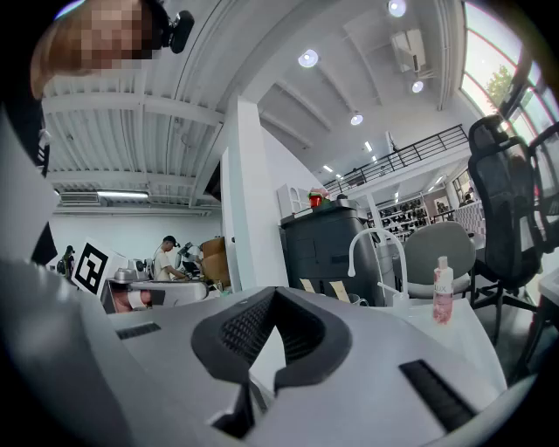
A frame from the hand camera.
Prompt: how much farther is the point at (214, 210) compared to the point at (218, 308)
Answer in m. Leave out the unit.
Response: 3.92

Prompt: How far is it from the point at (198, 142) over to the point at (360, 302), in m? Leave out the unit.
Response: 2.72

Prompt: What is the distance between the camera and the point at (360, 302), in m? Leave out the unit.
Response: 0.43

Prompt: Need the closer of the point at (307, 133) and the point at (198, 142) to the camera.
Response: point at (198, 142)

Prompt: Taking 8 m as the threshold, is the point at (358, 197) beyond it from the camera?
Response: No

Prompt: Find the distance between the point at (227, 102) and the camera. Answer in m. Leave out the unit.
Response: 1.30

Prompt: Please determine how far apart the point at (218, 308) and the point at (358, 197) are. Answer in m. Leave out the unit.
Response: 5.78

